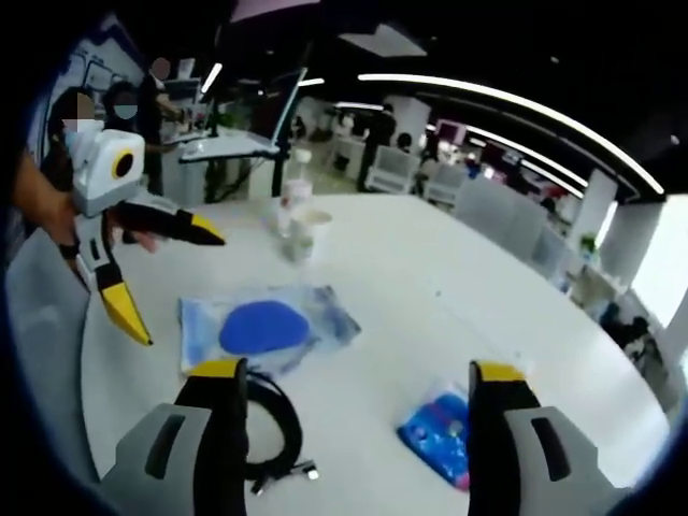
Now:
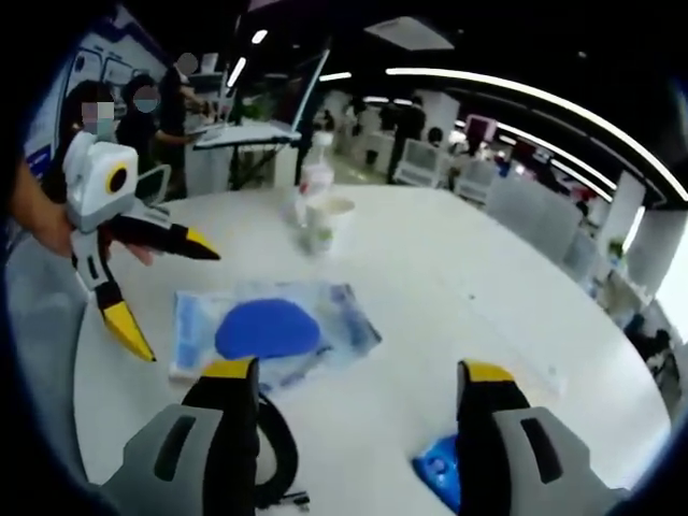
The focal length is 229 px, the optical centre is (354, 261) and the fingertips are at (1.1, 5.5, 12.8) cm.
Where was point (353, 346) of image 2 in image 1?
[337, 337]
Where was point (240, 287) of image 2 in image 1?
[236, 292]
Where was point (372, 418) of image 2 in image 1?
[358, 395]
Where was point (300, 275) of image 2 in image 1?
[287, 279]
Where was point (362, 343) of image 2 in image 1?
[344, 334]
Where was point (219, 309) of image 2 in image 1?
[220, 311]
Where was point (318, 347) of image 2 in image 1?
[308, 339]
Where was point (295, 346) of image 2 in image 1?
[288, 339]
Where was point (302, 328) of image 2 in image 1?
[293, 324]
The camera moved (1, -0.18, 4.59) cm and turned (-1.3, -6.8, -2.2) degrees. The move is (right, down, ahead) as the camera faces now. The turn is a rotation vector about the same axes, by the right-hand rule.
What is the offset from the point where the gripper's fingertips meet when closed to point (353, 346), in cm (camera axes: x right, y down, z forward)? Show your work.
In image 1: (337, 337)
Lens distortion: too large to triangulate
Depth by eye ≈ 22.0 cm
Right of the camera ≈ -0.1 cm
Down from the camera ≈ 8.6 cm
Offset = (right, down, depth) − fingertips = (-0.1, 8.6, 22.0) − (1.1, 5.5, 12.8) = (-1.2, 3.1, 9.2) cm
Would closing now pinch that exact spot? no
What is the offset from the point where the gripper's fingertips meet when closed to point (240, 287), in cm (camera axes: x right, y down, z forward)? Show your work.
In image 1: (236, 292)
Lens distortion: too large to triangulate
Depth by eye ≈ 25.6 cm
Right of the camera ≈ -14.1 cm
Down from the camera ≈ 3.2 cm
Offset = (right, down, depth) − fingertips = (-14.1, 3.2, 25.6) − (1.1, 5.5, 12.8) = (-15.2, -2.3, 12.8) cm
Would closing now pinch that exact spot? no
